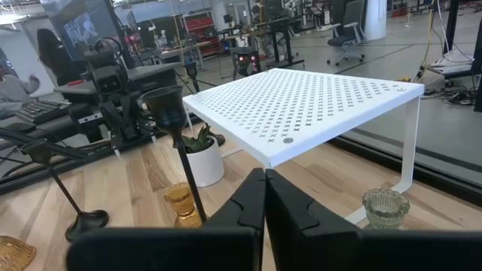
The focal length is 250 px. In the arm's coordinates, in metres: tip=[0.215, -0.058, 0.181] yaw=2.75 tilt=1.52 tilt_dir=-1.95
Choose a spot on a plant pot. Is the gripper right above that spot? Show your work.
Plant pot: pixel (205, 160)
Where the gripper would land: below the picture
Offset right in the picture ≈ -0.107 m
Offset up in the picture ≈ 0.296 m
Picture right, in the arm's axes = (cos(yaw), sin(yaw)) = (cos(2.75), sin(2.75)) = (-0.924, 0.382)
Picture up, in the arm's axes = (-sin(yaw), cos(yaw)) = (-0.382, -0.924)
Move = offset right × picture right + offset up × picture up = -0.107 × (-0.924, 0.382) + 0.296 × (-0.382, -0.924) = (-0.014, -0.314) m
New position = tip + move = (0.215, -0.058) + (-0.014, -0.314) = (0.201, -0.372) m
Length of the move = √((-0.014)² + (-0.314)²) = 0.314 m
Lined up (within 0.02 m)? 0.314 ≥ 0.02, so no
